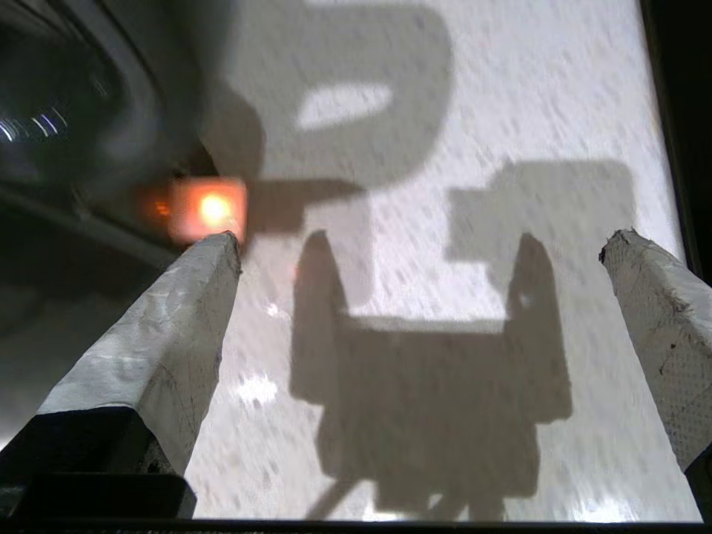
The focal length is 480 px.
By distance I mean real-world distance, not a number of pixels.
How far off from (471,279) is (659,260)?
66mm

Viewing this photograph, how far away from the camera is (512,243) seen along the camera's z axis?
161mm

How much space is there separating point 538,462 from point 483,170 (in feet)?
0.322

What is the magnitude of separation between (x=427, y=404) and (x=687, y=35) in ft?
0.527

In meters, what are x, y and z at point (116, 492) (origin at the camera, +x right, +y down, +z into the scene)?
(-0.031, 0.029, 0.063)

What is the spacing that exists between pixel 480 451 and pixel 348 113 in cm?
12.8

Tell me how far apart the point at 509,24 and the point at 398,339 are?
128 millimetres

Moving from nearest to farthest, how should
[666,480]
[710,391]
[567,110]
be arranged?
[710,391], [666,480], [567,110]

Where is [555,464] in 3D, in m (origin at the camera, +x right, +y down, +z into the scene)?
(0.061, 0.060, 0.141)

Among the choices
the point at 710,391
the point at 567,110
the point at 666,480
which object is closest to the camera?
the point at 710,391

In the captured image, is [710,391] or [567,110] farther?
[567,110]

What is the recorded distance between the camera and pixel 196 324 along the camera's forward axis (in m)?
0.097

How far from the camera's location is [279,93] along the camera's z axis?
0.190 meters

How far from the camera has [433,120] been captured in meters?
0.177

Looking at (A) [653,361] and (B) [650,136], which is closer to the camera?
(A) [653,361]

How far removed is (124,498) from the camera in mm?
63

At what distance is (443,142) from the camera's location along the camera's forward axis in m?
0.174

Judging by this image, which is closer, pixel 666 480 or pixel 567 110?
pixel 666 480

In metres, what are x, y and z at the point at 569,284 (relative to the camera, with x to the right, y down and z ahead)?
(0.071, 0.006, 0.154)

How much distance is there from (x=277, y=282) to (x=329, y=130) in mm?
61

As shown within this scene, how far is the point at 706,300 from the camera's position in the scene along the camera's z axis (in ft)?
0.284

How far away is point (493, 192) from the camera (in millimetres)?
166

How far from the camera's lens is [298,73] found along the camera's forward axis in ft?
0.626
